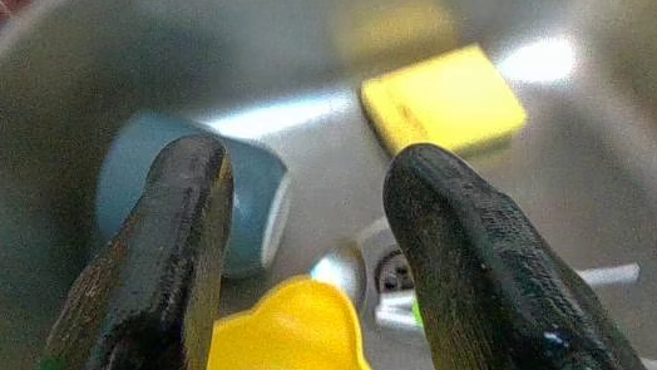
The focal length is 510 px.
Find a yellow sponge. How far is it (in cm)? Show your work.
Pixel: (450, 102)
Opposite edges: (377, 129), (506, 86)
Span in the image = √((506 - 377)² + (129 - 86)²) = 136 px
Actual span ≈ 10.0 cm
Depth = focal length × actual span / span in the image = 510 × 10.0 / 136 = 37.5 cm
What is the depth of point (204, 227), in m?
0.073
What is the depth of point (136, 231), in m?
0.068
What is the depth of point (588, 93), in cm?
36.9
